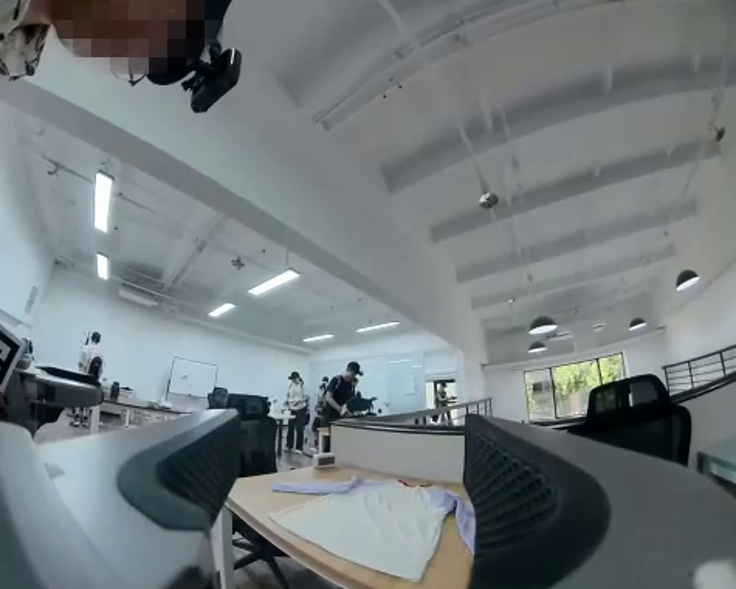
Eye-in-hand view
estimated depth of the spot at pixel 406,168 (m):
2.70
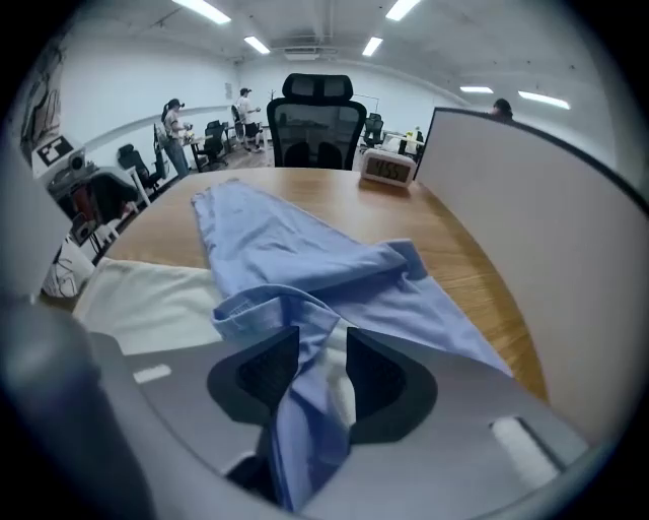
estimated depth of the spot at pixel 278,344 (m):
0.07
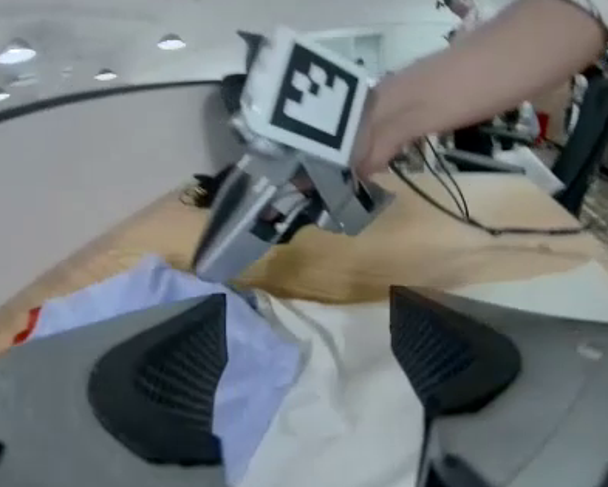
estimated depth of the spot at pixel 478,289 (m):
0.21
